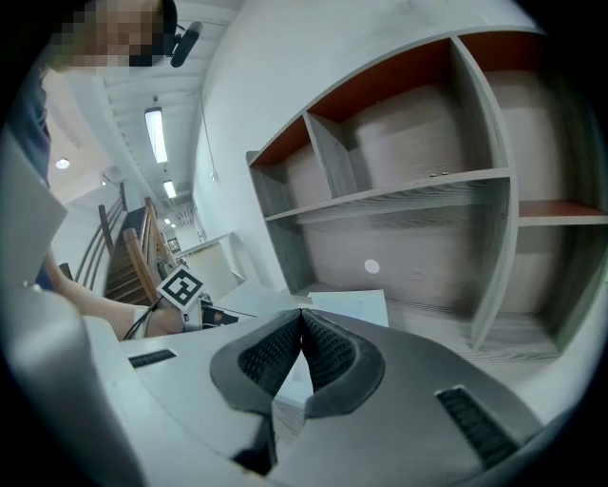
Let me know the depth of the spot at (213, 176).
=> 127.1 cm
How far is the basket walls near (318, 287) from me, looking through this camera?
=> No basket walls in view
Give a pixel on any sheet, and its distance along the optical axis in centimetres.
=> (353, 307), 39.5 cm
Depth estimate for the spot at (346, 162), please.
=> 33.0 cm
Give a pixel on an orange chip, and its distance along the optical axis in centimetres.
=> Orange chip not visible
